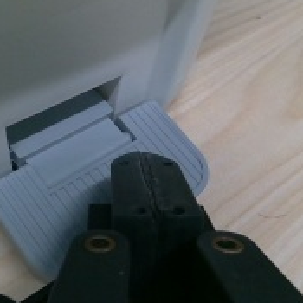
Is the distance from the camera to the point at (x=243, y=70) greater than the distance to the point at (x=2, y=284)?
yes

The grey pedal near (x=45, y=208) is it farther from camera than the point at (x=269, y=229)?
no

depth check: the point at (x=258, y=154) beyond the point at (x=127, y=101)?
yes

